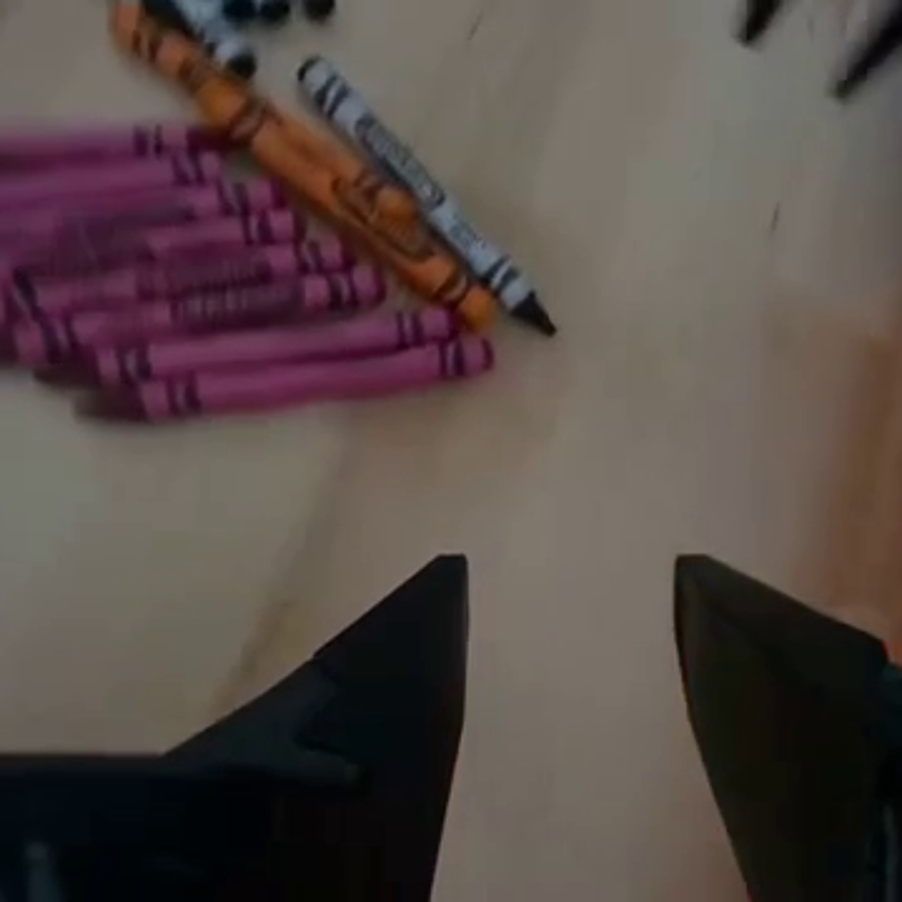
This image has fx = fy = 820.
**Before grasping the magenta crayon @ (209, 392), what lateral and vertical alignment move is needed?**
left: 7.7cm and up: 0.8cm

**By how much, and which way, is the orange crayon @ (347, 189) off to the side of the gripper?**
left: 5.0cm

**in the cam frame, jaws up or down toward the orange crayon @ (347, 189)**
up

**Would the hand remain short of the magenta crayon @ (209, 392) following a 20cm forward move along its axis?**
no

